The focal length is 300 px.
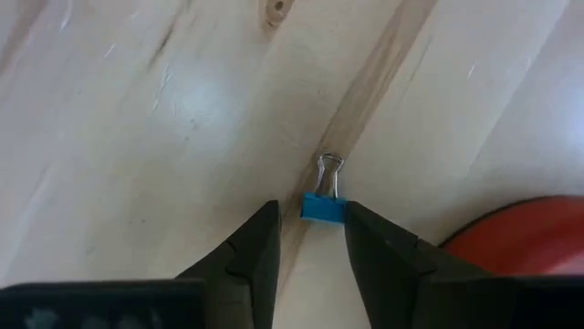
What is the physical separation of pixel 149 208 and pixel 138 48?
5.5cm

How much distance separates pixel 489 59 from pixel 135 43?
12.6 centimetres

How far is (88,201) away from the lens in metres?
0.103

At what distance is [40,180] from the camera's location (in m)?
0.101

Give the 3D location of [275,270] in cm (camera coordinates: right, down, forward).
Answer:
(-0.4, 3.2, 8.8)

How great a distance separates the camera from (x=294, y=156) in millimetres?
107

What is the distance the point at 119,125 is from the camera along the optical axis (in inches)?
3.97

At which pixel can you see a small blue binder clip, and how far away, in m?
(324, 206), 0.105 m

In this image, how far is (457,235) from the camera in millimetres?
114

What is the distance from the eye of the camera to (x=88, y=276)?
0.347 ft

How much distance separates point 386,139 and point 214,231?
7.1 centimetres

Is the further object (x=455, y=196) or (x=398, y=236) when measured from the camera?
(x=455, y=196)

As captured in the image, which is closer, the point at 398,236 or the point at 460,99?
the point at 398,236

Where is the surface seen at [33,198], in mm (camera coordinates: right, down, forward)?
(-88, 13, 101)

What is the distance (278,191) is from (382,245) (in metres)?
0.045

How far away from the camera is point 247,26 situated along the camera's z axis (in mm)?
101

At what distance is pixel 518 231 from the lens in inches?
3.98
